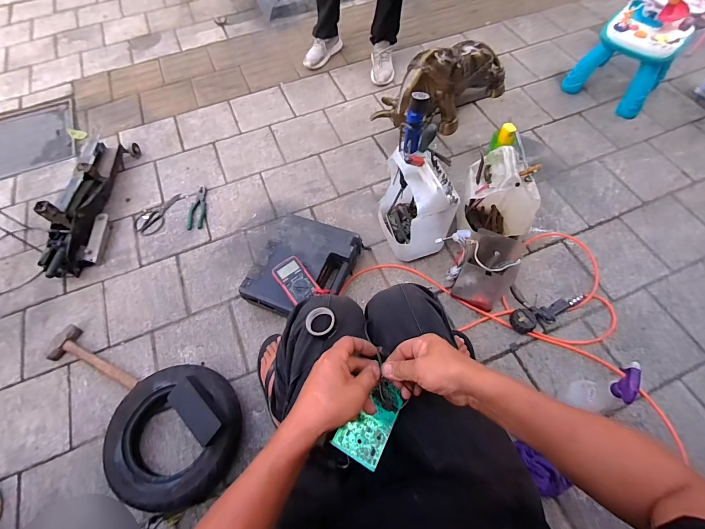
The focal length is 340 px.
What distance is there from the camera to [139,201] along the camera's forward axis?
1303 millimetres

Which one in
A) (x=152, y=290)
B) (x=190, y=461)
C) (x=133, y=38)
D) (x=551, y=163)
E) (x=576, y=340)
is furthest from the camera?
(x=133, y=38)

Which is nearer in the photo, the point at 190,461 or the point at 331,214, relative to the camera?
the point at 190,461

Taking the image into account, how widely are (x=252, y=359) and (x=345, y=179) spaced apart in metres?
0.747

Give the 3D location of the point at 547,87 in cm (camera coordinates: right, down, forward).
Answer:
(86.6, -78.3, 152.5)

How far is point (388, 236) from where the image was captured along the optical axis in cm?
114.2

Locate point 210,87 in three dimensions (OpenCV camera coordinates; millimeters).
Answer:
(-664, -827, 1612)

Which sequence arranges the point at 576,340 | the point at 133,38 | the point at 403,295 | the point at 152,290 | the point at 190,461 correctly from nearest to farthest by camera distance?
the point at 403,295 → the point at 190,461 → the point at 576,340 → the point at 152,290 → the point at 133,38

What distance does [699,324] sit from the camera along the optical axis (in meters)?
1.032

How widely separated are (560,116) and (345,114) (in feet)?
2.976

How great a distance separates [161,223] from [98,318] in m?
0.381

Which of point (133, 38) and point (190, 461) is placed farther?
point (133, 38)

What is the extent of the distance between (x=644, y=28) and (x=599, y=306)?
1.069 metres

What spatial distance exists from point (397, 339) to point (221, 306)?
718 mm

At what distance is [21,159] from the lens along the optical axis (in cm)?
145.3

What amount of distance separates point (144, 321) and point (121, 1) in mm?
1979

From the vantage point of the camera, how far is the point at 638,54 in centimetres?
126.8

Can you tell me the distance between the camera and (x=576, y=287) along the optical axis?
3.610ft

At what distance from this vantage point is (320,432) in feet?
1.322

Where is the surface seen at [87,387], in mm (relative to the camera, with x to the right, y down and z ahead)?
(-768, 357, 997)

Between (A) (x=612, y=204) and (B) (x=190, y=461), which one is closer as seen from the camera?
(B) (x=190, y=461)

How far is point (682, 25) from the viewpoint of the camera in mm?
1254

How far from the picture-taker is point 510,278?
108.9 centimetres
